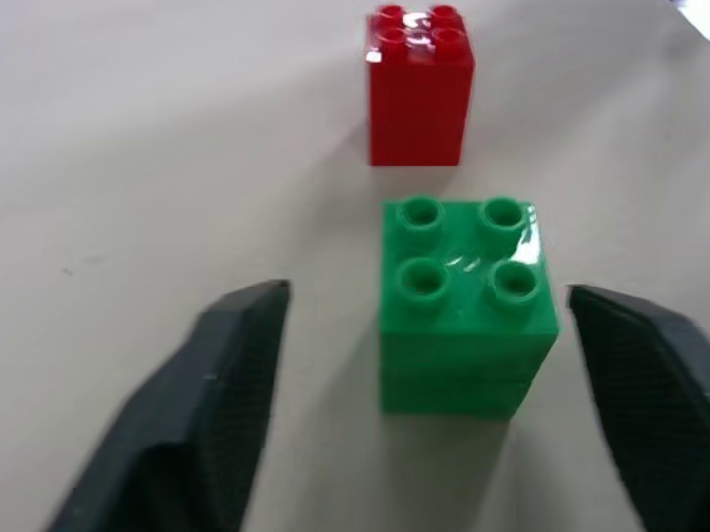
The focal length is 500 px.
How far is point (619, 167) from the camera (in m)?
0.161
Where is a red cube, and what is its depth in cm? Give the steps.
Position in the image: (421, 87)
Endpoints: (420, 13), (420, 165)
Size in pixels = 165 − 13 = 152 px
True size ≈ 4.8 cm
Depth = focal length × true size ÷ size in pixels = 500 × 4.8 ÷ 152 = 15.8 cm
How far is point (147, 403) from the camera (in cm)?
6.4
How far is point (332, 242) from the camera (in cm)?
14.4
